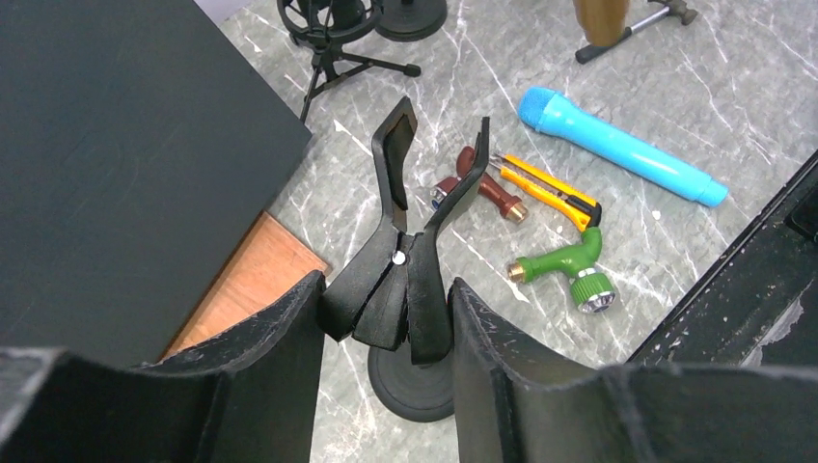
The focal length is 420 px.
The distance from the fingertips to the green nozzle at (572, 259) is 316 millimetres.
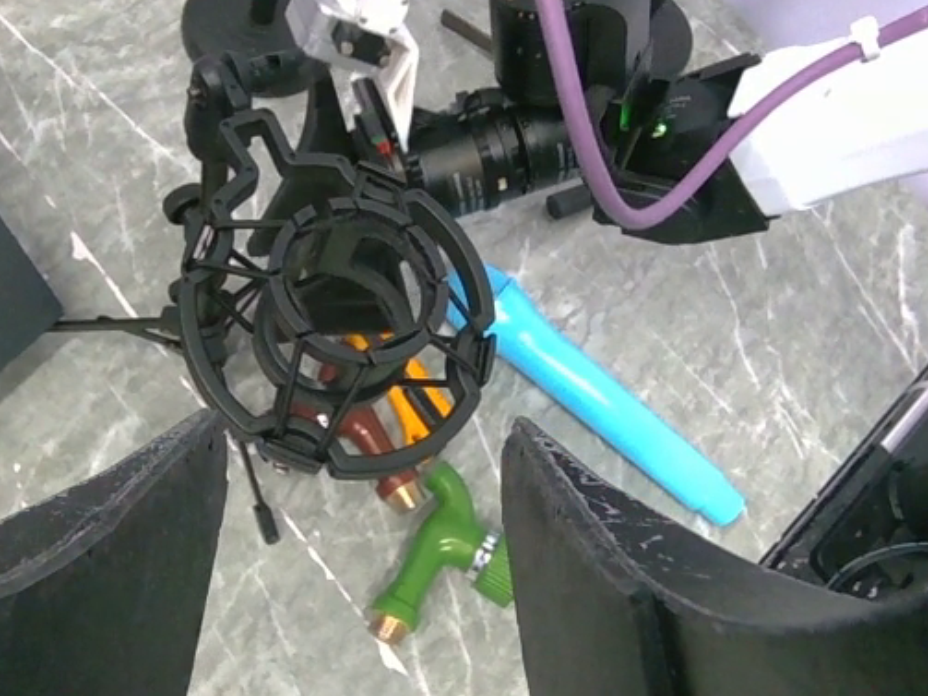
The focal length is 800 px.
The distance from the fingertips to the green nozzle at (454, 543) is 319 millimetres.
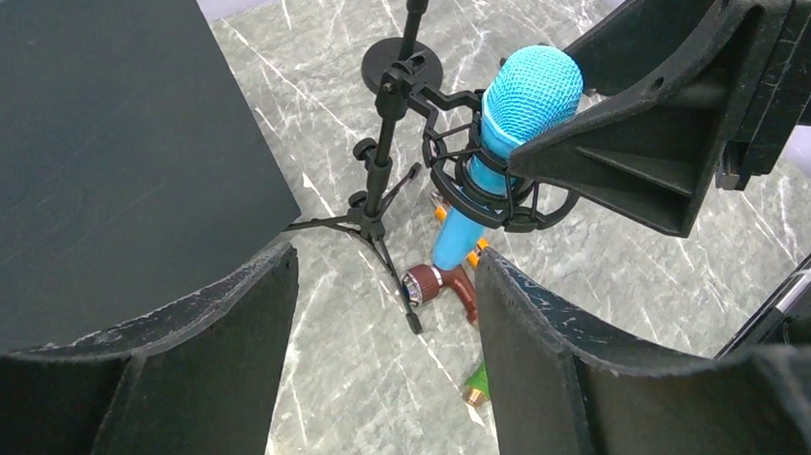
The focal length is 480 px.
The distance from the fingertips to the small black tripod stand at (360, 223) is 327 millimetres.
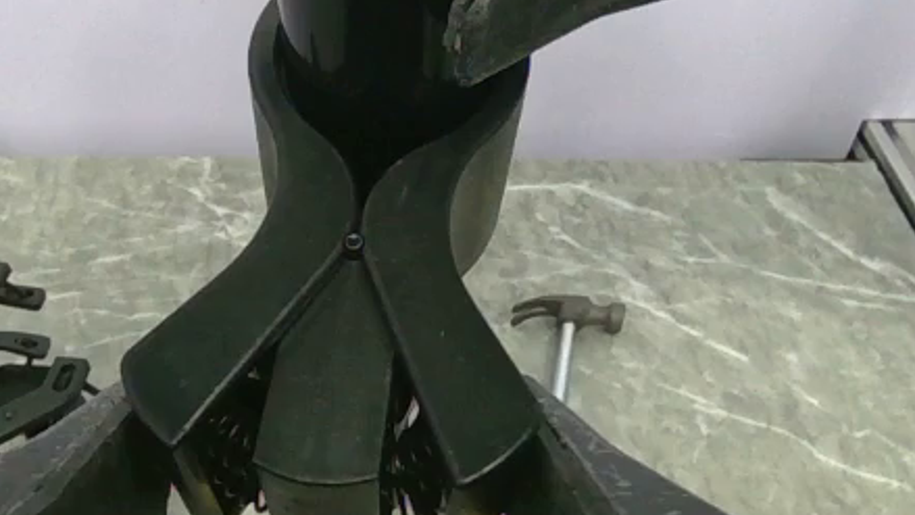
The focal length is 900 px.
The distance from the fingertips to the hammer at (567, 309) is 395 millimetres.
